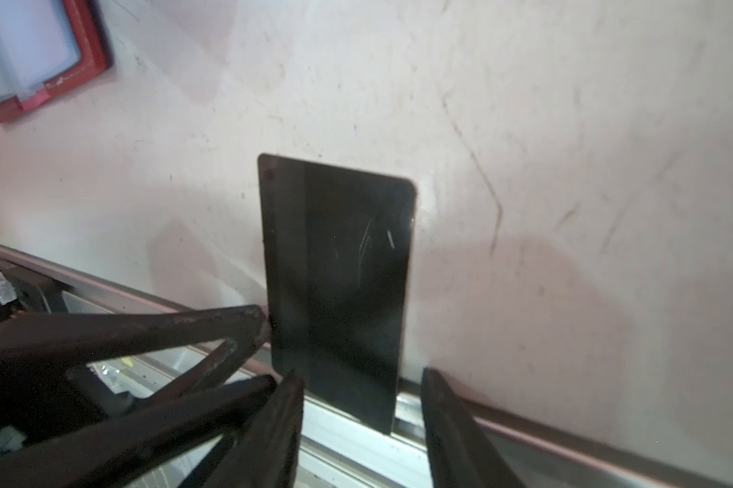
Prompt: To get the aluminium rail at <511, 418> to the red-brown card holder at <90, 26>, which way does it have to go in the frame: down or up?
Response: up

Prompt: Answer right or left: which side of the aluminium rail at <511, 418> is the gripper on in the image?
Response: left

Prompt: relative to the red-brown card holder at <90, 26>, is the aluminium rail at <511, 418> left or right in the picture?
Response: right

